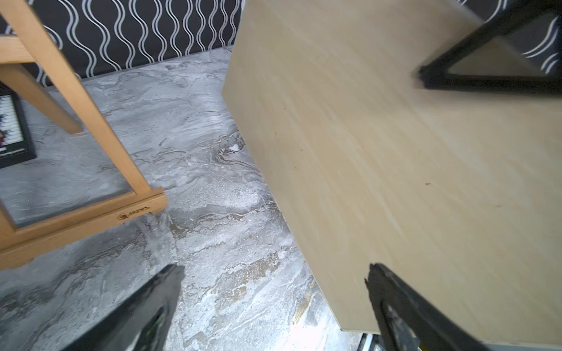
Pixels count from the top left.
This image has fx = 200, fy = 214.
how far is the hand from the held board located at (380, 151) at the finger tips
The gap is 15.2 cm.

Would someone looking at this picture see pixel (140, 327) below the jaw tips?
Yes.

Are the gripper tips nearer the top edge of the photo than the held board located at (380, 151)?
No.

